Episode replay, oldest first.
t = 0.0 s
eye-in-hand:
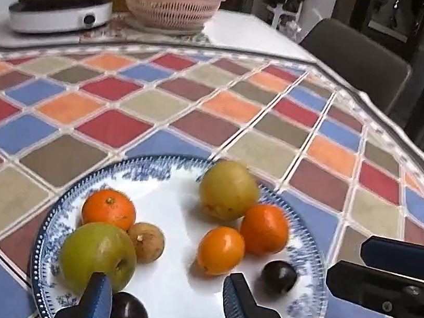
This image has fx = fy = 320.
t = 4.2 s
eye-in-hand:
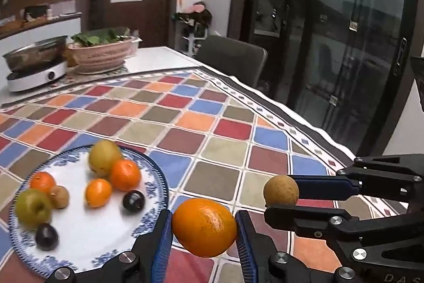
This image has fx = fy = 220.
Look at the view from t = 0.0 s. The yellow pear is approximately 0.047 m in width.
